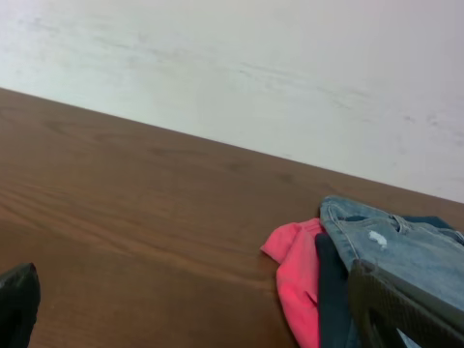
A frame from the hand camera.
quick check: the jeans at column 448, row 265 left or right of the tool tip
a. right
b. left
a. right
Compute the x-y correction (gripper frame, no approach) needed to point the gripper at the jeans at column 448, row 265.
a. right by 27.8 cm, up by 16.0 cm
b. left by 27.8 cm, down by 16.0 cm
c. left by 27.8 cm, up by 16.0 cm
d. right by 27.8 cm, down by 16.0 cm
d. right by 27.8 cm, down by 16.0 cm
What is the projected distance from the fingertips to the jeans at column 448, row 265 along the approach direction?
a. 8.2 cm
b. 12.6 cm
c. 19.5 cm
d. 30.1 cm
c. 19.5 cm
